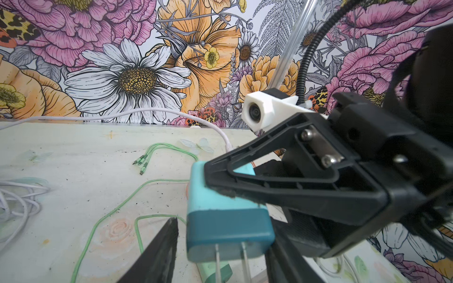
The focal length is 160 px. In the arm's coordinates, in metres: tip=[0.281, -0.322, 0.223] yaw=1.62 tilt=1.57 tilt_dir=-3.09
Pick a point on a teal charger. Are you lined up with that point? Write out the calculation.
Teal charger: at (227, 221)
Going straight down, the gripper lands at: (219, 228)
Offset right in the picture: about -0.004 m
Offset up in the picture: about -0.011 m, ignoring height (the point only appears above the landing spot because of the viewpoint)
Picture right, in the arm's axes = (cos(yaw), sin(yaw)) = (cos(1.62), sin(1.62)) = (-0.049, 0.999)
Picture up, in the arm's axes = (-sin(yaw), cos(yaw)) = (-0.999, -0.049)
Move = offset right * picture right + offset up * picture up = -0.004 * (-0.049, 0.999) + (-0.011) * (-0.999, -0.049) = (0.011, -0.003) m
New position = tip + move = (0.281, -0.322) + (0.011, -0.003) = (0.292, -0.325) m
Distance to move = sqrt(0.011^2 + (-0.003)^2) = 0.011 m
Lined up (within 0.02 m)? 0.011 < 0.02, so yes
